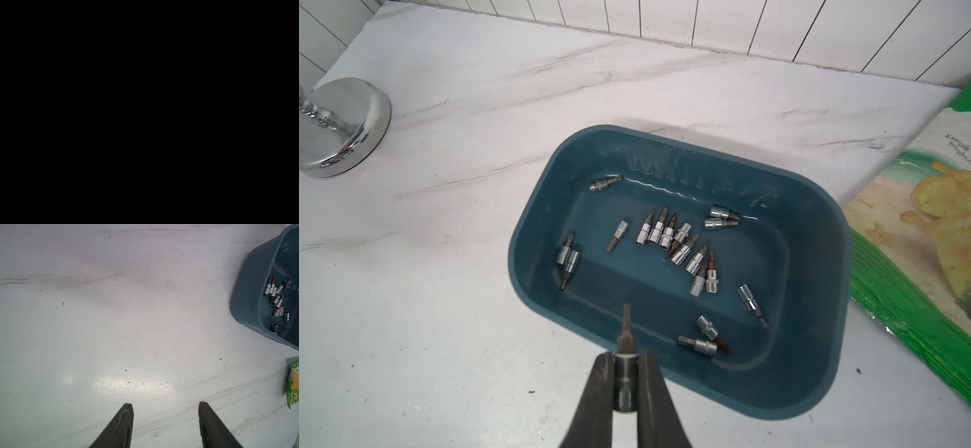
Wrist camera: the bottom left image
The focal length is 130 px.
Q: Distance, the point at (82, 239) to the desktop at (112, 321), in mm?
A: Roughly 99 mm in a straight line.
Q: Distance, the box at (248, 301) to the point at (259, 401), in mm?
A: Roughly 329 mm in a straight line.
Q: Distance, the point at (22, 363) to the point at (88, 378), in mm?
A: Roughly 77 mm in a straight line.
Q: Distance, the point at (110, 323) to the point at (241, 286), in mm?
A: Roughly 238 mm in a straight line.
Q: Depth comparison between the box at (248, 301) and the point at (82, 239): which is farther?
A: That's the box at (248, 301).
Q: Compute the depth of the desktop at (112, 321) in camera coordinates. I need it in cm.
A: The depth is 18.9 cm.
